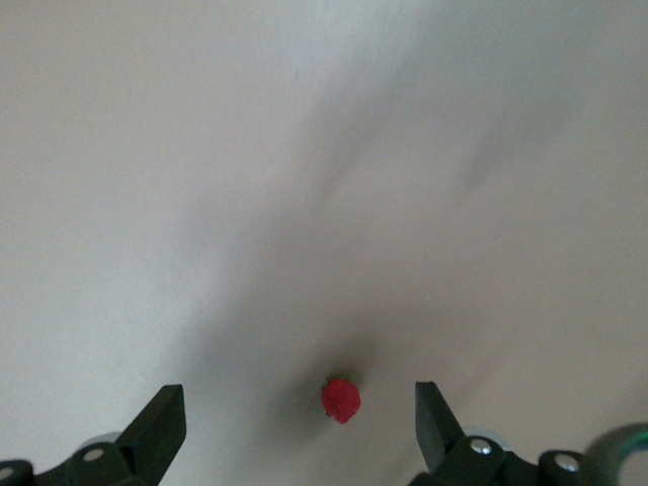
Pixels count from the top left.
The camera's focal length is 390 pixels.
Pixel column 527, row 314 is at a depth of 31 cm.
A straight line from pixel column 527, row 314 to pixel column 31, row 267 would be 37 cm long.
The picture puts pixel column 216, row 391 at a depth of 32 cm.
Looking through the camera, pixel column 131, row 193 is about 27 cm away.
The camera sees pixel column 414, row 55 at a depth of 25 cm.
The distance between the camera and pixel column 157, row 192 comes out to 27 cm.
